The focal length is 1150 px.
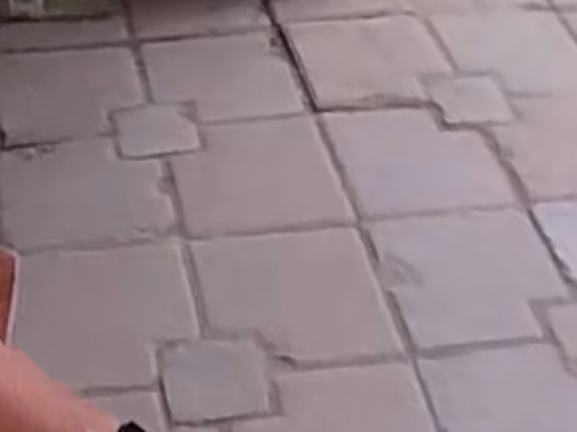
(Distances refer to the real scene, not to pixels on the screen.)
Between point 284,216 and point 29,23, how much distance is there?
524mm

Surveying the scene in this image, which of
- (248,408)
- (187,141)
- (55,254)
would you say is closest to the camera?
(248,408)

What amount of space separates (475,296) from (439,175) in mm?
200

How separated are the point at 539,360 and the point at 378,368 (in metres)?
0.17

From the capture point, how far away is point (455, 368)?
3.849ft

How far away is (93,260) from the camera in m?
1.25

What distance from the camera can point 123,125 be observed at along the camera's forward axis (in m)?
1.46

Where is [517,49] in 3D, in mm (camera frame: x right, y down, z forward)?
(317, -231, 1617)

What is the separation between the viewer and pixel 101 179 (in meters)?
1.38

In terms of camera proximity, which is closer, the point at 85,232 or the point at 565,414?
the point at 565,414

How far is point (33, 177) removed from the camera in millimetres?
1380

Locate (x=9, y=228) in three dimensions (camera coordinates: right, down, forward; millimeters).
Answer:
(-321, 14, 1306)

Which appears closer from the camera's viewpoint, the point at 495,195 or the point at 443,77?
the point at 495,195

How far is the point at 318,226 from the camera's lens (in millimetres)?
1310

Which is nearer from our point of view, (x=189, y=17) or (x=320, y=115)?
(x=320, y=115)

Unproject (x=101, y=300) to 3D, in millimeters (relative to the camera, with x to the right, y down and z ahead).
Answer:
(-197, 89, 1205)

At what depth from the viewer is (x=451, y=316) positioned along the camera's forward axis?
4.025 ft

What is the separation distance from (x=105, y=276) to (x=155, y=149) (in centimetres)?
23.5

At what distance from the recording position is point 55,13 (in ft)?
5.28

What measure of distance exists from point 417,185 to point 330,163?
0.11 m

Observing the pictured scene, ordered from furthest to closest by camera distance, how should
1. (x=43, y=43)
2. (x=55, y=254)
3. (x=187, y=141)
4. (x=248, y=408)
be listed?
1. (x=43, y=43)
2. (x=187, y=141)
3. (x=55, y=254)
4. (x=248, y=408)

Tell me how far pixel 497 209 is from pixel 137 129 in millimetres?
457

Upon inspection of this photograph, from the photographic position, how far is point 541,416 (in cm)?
112.8
